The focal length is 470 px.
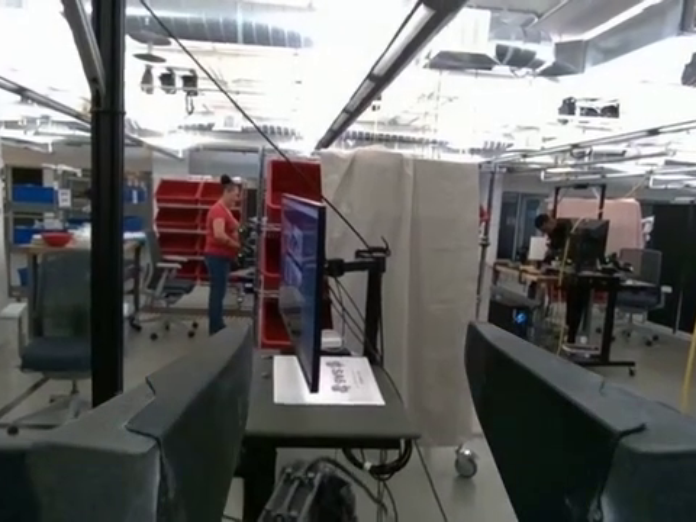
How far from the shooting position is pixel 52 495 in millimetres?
40

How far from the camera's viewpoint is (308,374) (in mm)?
1086

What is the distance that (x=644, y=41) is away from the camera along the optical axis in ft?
11.894

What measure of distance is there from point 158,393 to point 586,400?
6.3 cm

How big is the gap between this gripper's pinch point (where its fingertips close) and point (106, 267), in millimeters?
651

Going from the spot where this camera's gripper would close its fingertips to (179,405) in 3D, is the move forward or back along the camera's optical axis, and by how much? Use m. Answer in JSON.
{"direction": "back", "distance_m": 0.043}

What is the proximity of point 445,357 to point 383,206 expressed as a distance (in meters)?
0.826

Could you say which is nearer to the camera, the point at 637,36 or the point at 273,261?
the point at 273,261

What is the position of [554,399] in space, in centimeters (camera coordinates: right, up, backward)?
(3.2, -2.2, -7.5)

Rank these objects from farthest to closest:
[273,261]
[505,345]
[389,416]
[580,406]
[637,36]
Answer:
[637,36]
[273,261]
[389,416]
[505,345]
[580,406]

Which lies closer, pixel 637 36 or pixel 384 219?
pixel 384 219

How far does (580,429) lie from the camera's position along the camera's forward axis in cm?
7.0

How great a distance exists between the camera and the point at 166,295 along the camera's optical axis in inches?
190.34

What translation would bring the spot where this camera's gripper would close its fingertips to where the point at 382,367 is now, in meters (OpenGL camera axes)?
(0.102, -0.316, -1.372)

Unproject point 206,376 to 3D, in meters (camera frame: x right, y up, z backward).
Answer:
(-0.024, -0.019, -0.076)

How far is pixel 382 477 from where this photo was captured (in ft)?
5.496

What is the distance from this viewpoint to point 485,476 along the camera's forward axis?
2695 millimetres

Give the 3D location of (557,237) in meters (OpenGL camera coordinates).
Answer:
(2.072, 0.237, -4.801)

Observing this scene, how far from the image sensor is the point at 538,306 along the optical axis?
4803mm

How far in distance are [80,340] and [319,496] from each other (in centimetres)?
288.9

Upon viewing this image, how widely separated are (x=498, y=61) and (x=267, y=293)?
282.0 cm

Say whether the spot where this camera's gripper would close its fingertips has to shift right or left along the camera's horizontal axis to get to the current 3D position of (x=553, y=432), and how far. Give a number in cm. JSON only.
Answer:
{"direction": "right", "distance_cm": 3.0}

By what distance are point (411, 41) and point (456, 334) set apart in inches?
59.96

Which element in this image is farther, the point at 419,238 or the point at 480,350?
the point at 419,238

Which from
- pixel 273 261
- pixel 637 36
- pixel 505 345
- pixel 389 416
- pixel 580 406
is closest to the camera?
pixel 580 406

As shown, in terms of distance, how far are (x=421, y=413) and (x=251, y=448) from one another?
4.911 feet

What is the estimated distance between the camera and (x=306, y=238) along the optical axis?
1.126m
